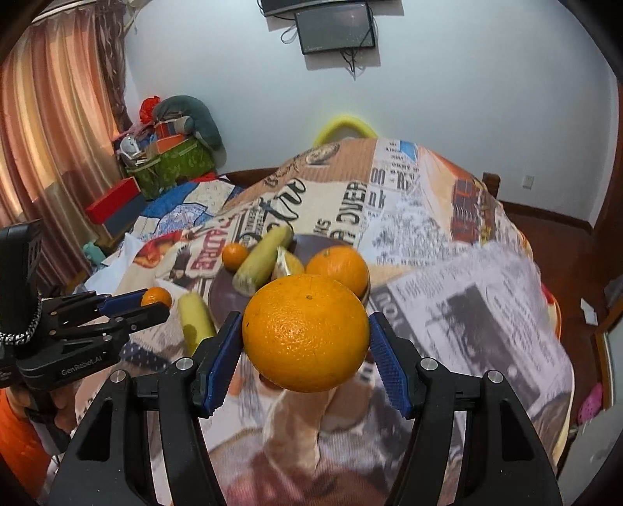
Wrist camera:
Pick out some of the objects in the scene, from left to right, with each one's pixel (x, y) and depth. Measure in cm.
1. red box: [124, 192]; 86.7 cm
2. red plastic bag: [147, 106]; 135.4 cm
3. green storage bag: [190, 159]; 142.4 cm
4. dark purple plate: [223, 299]; 28.6 cm

